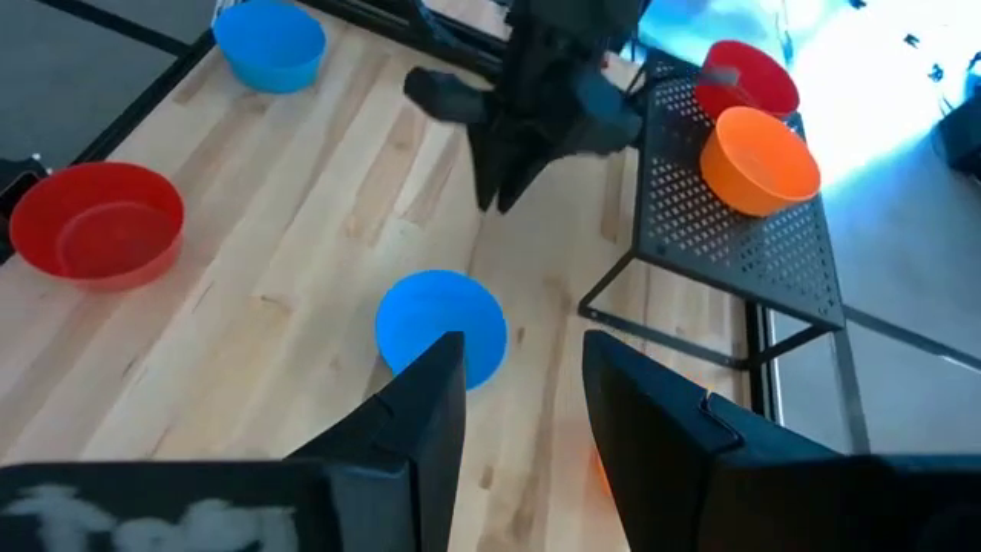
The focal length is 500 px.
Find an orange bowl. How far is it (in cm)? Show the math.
Pixel: (761, 174)
Endpoints: (708, 139), (814, 194)
Size in pixels = √((814 − 708)² + (194 − 139)²) = 119 px
Actual size ≈ 11.3 cm
Depth = focal length × actual size / size in pixels = 500 × 11.3 / 119 = 47.5 cm
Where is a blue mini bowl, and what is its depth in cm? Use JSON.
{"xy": [270, 39], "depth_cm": 59.9}
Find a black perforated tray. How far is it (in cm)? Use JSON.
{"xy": [757, 258], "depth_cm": 47.8}
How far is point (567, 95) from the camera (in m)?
0.33
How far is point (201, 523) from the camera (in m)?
0.03
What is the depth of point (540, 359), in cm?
51.2
